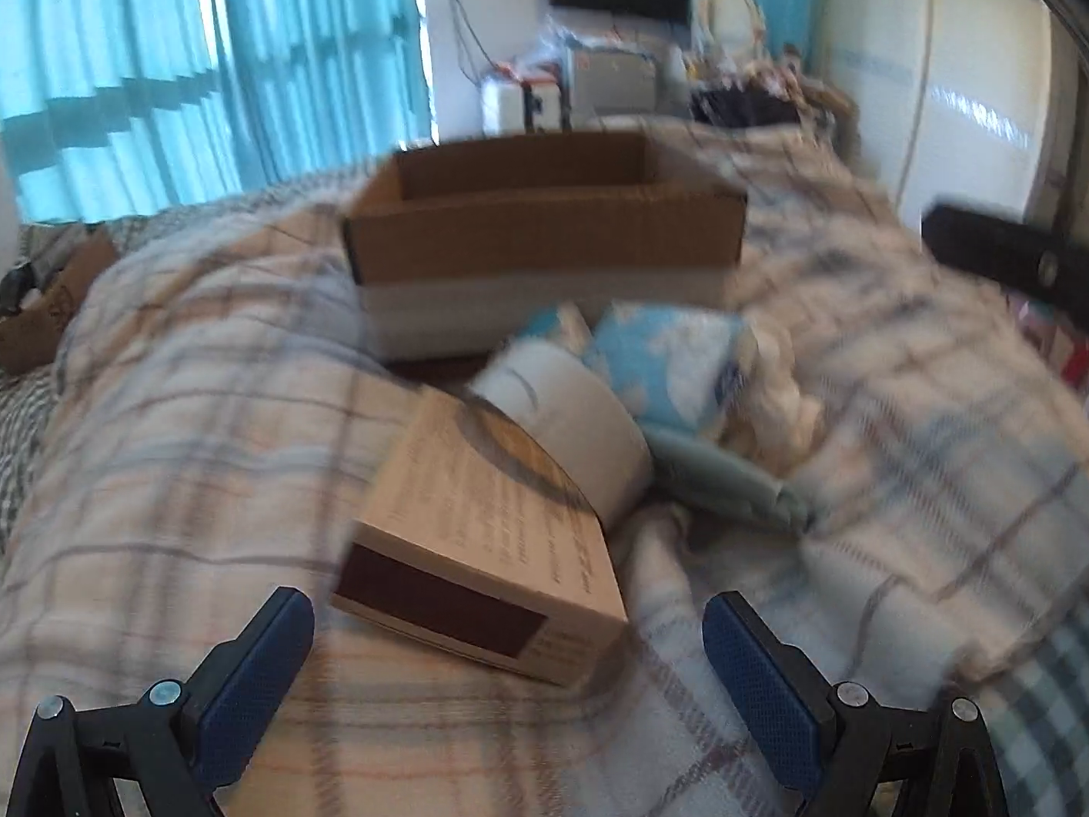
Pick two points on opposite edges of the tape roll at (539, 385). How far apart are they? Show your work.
Actual size ~ 2.9 cm
Edges: (545, 451), (608, 387)
Size in pixels = sqrt((608 - 545)**2 + (451 - 387)**2) = 90 px
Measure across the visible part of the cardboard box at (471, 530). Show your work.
Actual size ~ 6.9 cm
Edges: (371, 491), (618, 589)
Size in pixels = sqrt((618 - 371)**2 + (589 - 491)**2) = 266 px
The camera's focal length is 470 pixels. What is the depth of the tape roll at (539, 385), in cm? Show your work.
Distance = focal length * actual size / size in pixels = 470 * 2.9 / 90 = 15.1 cm
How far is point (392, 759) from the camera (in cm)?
9.0
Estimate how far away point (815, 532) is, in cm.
12.8
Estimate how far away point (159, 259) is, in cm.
33.9
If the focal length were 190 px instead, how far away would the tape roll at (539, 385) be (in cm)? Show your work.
Distance = focal length * actual size / size in pixels = 190 * 2.9 / 90 = 6.1 cm
